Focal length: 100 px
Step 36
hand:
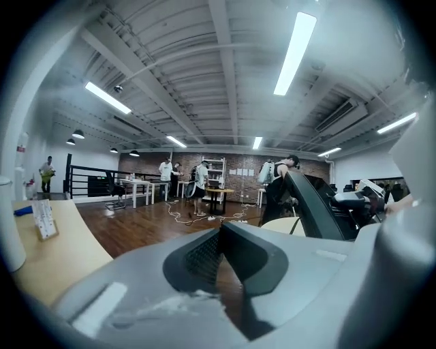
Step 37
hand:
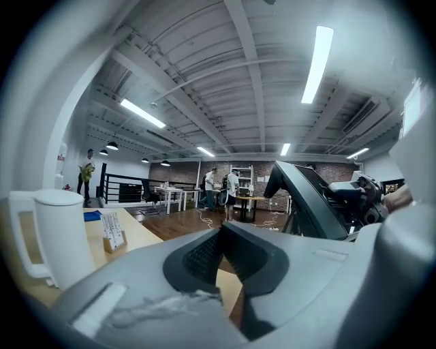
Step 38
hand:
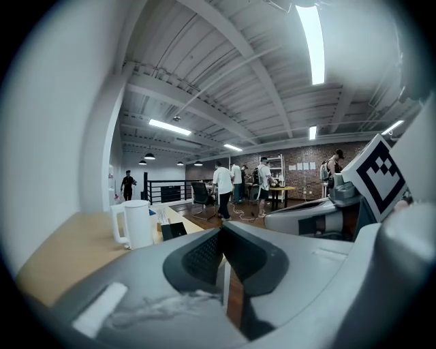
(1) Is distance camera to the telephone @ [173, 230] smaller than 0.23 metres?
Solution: No.
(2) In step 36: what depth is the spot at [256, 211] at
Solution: 3.40 metres.
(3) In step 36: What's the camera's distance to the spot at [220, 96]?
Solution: 2.12 metres.
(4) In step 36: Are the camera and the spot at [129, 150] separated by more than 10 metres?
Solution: No.
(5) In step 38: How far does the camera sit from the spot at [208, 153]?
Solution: 5.63 metres.
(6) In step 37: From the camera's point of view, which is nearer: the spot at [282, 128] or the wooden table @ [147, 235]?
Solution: The wooden table @ [147, 235].
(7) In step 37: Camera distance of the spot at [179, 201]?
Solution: 3.31 metres.
